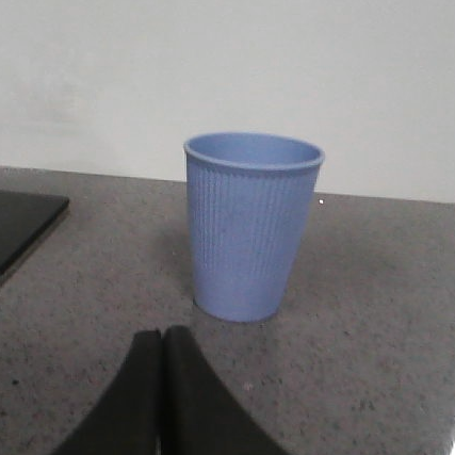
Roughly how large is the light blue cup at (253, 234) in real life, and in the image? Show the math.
Physical size ≈ 12.2 cm
Edges: (253, 133), (253, 321)
Size in the image = 321 − 133 = 188 px
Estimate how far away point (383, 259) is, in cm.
41.9
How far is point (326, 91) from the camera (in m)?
0.527
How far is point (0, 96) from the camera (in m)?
0.576
